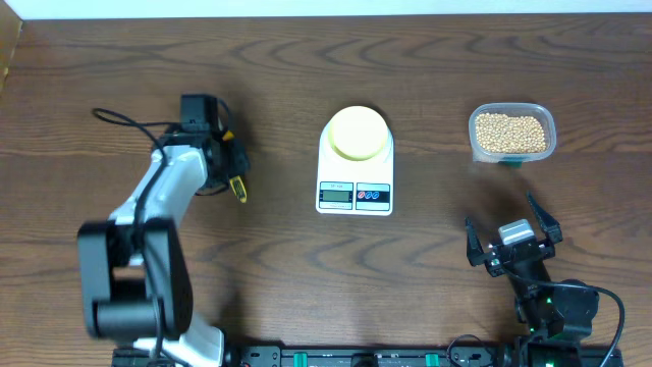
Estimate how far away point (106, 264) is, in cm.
45.7
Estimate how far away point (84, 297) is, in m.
0.460
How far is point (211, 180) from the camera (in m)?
0.829
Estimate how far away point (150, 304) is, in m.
0.464
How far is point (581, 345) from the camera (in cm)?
64.1
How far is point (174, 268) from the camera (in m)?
0.472
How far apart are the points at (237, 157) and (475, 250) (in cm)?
42.8
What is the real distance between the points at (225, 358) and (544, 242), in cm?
52.1
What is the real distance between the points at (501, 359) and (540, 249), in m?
0.182
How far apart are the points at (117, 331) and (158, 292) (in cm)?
6.0
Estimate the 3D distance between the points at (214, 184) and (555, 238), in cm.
57.1
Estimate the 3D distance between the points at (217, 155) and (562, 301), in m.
0.509
